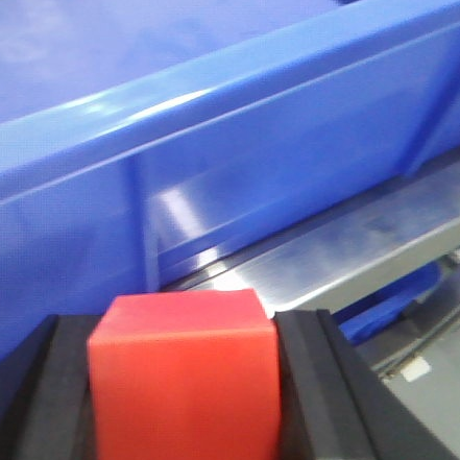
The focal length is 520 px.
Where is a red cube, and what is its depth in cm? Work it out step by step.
Position in the image: (185, 362)
Opposite edges: (92, 395), (279, 388)
Size in the image = sqrt((279 - 92)**2 + (395 - 388)**2) = 187 px
Actual size ~ 3.4 cm
Distance from the camera = focal length * actual size / size in the image = 520 * 3.4 / 187 = 9.5 cm
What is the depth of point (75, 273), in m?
0.239
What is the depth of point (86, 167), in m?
0.158
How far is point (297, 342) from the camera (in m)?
0.101
